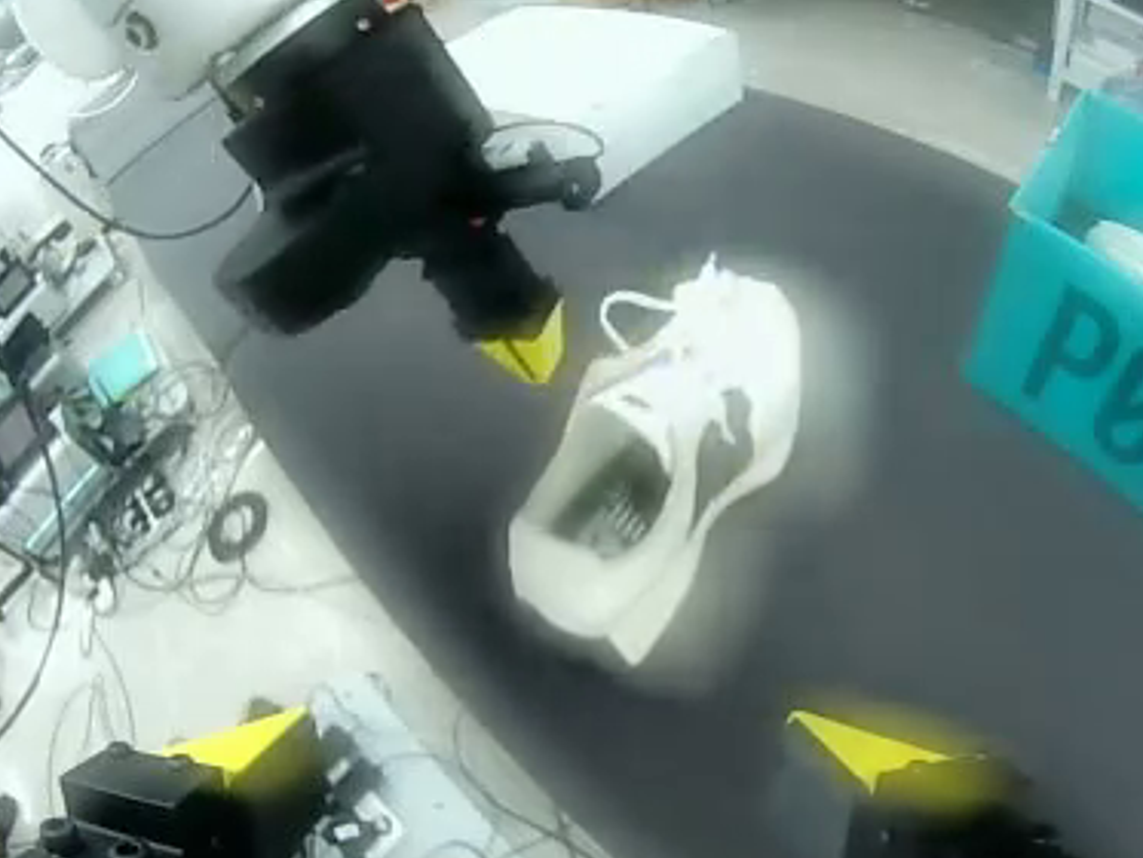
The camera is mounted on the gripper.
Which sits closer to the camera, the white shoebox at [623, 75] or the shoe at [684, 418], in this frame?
the shoe
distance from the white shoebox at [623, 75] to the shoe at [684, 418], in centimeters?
44.6 centimeters
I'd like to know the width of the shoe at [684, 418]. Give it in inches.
4.6 inches
